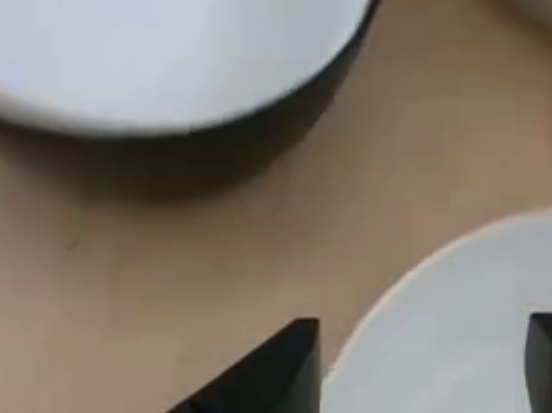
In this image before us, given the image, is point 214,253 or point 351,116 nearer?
point 214,253

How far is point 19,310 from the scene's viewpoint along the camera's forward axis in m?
0.212

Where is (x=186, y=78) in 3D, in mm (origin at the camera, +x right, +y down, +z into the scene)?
(-25, -37, 197)

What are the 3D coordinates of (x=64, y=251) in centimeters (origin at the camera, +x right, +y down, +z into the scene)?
(-6.7, 1.5, 22.2)

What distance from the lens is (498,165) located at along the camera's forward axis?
0.240 metres

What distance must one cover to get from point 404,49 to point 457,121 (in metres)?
0.039

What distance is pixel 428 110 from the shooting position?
25.1 centimetres

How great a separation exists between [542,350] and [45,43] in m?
0.153

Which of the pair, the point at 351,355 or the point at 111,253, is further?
the point at 111,253

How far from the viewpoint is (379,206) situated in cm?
23.1

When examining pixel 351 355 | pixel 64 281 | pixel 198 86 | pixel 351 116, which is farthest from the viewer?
pixel 351 116

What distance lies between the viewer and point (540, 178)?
238mm

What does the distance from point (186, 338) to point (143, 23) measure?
0.096 m

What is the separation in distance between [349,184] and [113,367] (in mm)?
99

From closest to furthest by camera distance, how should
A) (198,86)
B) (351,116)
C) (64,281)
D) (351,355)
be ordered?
1. (351,355)
2. (198,86)
3. (64,281)
4. (351,116)

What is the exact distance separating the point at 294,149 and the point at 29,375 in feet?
0.373

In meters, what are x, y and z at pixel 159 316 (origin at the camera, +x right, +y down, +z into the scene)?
(-0.036, 0.035, 0.211)

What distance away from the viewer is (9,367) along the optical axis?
0.204m

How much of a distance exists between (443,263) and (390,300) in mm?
17

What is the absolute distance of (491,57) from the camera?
26.5 centimetres

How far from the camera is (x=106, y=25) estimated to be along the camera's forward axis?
0.650ft

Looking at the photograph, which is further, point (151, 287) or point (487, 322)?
point (151, 287)

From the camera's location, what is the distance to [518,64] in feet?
0.865
